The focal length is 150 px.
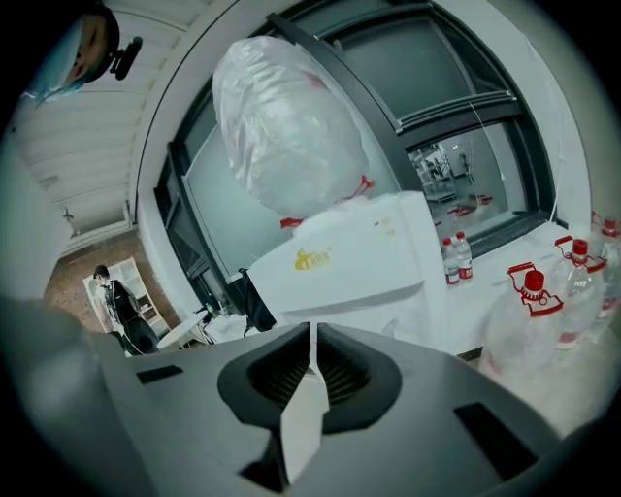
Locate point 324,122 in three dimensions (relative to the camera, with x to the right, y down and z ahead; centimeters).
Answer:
(1.8, -19.1, 18.2)

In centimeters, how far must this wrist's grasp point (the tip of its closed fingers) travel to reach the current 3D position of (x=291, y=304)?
16.7

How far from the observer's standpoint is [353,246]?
188 millimetres

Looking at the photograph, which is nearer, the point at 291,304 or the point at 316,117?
the point at 316,117

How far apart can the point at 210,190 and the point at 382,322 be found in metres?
1.68

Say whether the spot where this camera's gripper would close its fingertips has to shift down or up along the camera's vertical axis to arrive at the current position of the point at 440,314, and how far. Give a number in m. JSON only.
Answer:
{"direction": "down", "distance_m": 0.046}

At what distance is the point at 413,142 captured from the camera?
0.52m

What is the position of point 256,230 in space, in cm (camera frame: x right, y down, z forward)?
(-45.7, -14.9, 115.4)

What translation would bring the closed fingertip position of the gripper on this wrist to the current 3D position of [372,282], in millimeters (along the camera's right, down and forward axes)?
(91, -5, 89)

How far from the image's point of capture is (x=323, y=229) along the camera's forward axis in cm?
19.8

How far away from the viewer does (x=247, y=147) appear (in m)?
0.21

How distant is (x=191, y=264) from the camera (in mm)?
1786

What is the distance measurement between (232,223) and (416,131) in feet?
4.83

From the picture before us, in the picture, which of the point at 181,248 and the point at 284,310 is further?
the point at 181,248

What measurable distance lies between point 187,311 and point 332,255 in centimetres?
261.8

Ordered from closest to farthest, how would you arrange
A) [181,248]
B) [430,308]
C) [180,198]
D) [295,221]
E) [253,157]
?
1. [430,308]
2. [253,157]
3. [295,221]
4. [180,198]
5. [181,248]

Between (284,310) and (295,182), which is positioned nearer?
(295,182)

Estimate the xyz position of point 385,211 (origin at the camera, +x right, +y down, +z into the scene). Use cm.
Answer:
(8.9, -4.6, 16.5)

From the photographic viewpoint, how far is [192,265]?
175.4 cm

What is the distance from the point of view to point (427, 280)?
168 mm

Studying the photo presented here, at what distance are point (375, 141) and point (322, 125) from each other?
25.34 inches

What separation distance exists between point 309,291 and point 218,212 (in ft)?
4.70

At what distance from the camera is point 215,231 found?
53.80 inches

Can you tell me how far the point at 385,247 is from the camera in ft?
0.57

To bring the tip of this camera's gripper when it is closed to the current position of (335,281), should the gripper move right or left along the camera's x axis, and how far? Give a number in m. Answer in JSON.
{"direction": "right", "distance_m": 0.041}

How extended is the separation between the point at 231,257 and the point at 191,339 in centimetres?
250.6

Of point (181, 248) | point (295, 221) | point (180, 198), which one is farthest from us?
point (181, 248)
